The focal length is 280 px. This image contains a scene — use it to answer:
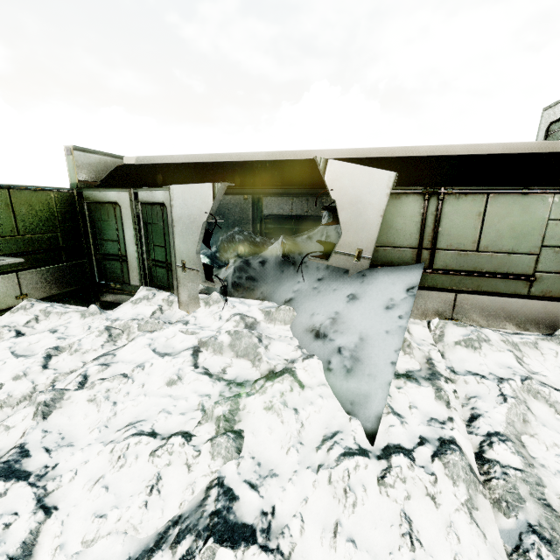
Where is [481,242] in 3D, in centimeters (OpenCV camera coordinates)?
(352, -65, 489)

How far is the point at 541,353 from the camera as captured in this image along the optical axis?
4426mm

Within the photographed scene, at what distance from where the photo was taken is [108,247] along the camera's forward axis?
24.3ft

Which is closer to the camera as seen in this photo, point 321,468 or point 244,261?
point 321,468

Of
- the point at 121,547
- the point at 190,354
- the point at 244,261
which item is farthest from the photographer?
the point at 244,261

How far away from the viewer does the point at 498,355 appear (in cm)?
431

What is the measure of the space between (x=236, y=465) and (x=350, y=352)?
2.11 meters

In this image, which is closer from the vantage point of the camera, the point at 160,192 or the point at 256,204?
the point at 160,192

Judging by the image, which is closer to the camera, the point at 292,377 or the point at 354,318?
the point at 292,377

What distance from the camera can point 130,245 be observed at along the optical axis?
23.5ft

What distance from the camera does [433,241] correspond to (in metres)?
5.09

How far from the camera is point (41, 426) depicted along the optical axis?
3.34m

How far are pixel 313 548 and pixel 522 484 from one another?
6.70ft

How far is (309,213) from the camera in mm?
9406

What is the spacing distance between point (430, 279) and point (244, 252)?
5.46m

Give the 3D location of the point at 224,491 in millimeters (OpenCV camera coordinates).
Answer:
(-519, 1975, 2617)

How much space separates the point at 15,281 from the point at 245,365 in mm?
5701

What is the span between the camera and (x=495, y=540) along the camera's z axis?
2375 millimetres

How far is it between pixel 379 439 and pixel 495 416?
1.48m

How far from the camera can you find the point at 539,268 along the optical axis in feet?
15.6

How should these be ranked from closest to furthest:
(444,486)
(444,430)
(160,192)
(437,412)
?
(444,486) → (444,430) → (437,412) → (160,192)

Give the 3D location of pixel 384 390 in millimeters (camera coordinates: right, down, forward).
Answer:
(1308, 1384, 3502)

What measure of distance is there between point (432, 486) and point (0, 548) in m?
3.69
